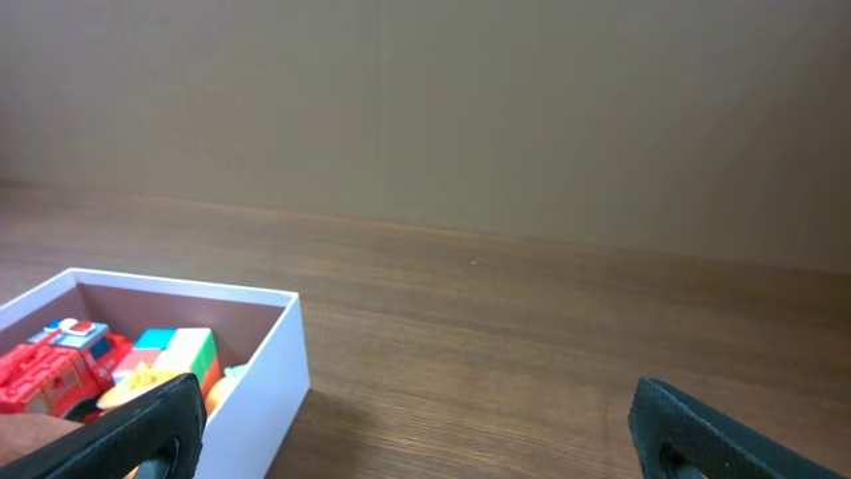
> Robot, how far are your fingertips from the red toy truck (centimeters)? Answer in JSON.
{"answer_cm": 29.2}
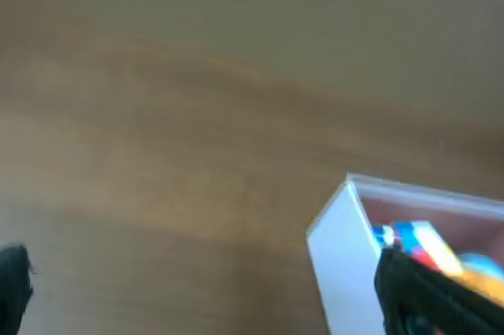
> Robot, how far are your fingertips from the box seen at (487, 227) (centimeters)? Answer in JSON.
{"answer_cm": 39.6}
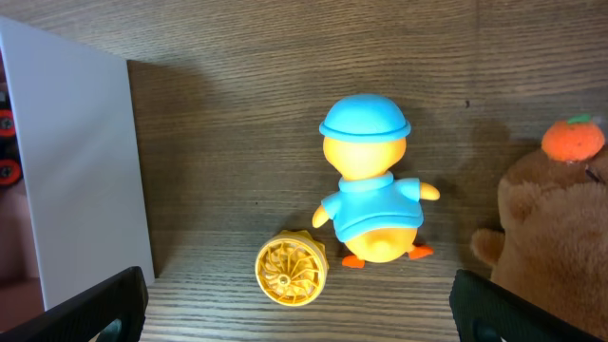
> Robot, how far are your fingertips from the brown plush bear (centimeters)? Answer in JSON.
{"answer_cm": 12.8}
